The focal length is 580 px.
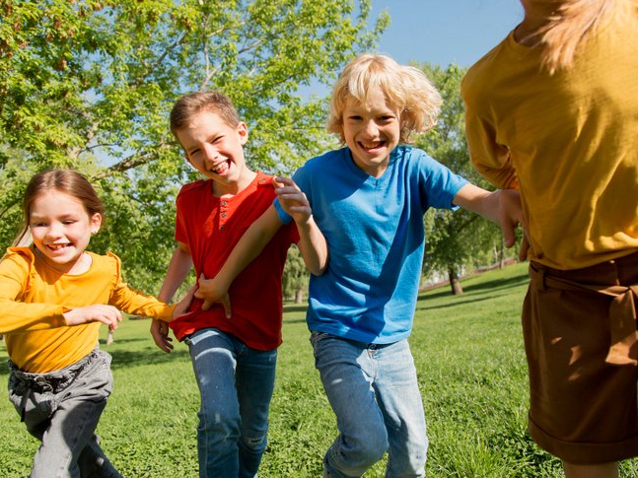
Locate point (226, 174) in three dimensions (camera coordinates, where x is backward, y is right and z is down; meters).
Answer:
(-3.41, -0.54, -0.37)

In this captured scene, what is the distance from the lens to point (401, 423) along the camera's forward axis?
285 cm

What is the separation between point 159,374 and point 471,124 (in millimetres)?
12150

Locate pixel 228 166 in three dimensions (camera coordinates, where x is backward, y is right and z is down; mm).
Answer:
(-3421, -528, -426)

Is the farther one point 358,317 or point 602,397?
point 358,317

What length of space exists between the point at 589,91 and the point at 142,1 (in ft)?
41.9

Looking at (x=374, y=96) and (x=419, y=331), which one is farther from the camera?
(x=419, y=331)

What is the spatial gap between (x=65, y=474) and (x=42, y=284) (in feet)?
3.34

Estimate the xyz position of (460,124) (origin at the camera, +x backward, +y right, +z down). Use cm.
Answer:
(-3621, 882, -715)

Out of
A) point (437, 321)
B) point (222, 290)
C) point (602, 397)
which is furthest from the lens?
point (437, 321)

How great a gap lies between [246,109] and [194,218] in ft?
42.7

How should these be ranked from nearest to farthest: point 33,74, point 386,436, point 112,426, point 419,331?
point 386,436 < point 112,426 < point 33,74 < point 419,331

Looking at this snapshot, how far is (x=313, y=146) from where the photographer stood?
16493 millimetres

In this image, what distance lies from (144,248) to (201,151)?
12242 mm

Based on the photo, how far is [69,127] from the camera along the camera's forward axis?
1456cm

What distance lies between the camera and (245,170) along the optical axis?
11.7 feet

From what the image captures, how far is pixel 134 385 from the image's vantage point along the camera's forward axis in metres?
11.1

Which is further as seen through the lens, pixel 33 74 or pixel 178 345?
pixel 178 345

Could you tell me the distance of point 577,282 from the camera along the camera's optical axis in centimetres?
207

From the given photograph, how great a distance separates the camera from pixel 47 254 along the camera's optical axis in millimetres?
3277

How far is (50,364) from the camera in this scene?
3312 mm

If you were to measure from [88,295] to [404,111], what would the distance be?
2.09m

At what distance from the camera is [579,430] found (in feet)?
6.82
